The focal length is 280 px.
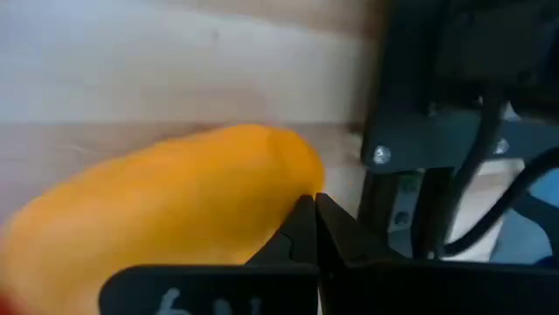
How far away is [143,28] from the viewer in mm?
104

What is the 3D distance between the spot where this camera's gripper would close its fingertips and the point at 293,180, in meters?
0.020

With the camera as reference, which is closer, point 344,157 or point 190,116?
point 190,116

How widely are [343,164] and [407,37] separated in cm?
7.1

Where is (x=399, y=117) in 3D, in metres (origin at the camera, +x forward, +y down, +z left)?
(0.138, -0.020, -0.058)

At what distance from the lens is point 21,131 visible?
0.100 meters

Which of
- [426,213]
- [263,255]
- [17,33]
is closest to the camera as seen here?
[263,255]

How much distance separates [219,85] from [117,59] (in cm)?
3.9

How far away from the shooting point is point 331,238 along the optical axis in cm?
7.3

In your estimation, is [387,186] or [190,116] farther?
[387,186]

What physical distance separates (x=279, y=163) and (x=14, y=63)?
9.9 centimetres

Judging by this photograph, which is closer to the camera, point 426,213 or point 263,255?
point 263,255

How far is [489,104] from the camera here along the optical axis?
0.117m

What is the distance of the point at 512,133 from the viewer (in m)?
0.161

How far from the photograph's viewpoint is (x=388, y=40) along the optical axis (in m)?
0.124

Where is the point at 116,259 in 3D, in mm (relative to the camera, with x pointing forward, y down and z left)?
(110, 39, 63)

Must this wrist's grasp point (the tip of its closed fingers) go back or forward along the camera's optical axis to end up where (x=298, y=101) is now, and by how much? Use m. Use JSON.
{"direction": "forward", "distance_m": 0.029}

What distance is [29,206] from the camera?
0.346 ft

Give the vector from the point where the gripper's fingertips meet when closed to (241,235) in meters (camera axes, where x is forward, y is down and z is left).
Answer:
(0.014, 0.014, 0.027)

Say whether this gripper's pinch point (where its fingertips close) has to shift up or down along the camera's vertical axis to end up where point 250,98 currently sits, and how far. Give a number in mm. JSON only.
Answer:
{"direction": "up", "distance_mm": 46}

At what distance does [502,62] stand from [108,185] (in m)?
0.152

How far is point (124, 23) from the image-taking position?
10.1cm

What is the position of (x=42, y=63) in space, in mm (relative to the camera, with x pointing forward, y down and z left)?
(96, -33, 81)

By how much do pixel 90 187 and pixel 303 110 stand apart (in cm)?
9.6

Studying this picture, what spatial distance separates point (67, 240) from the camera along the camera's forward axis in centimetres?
10.3

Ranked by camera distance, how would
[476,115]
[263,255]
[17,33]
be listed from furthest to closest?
[476,115]
[17,33]
[263,255]

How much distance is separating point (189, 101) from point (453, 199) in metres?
0.150
